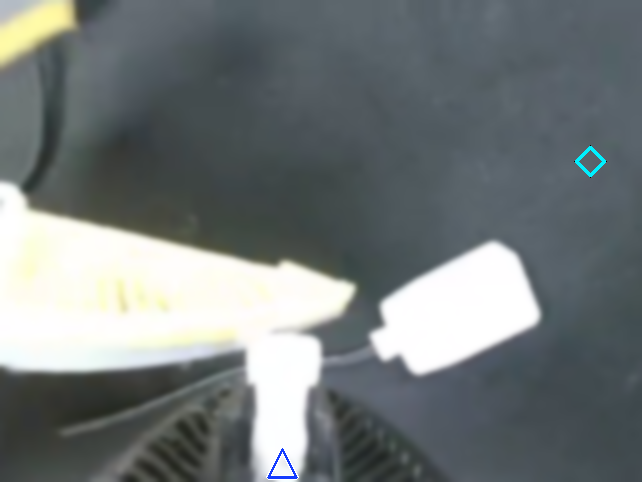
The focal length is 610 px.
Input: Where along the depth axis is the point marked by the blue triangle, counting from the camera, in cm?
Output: 12.7
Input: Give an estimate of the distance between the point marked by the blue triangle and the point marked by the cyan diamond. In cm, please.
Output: 16.0
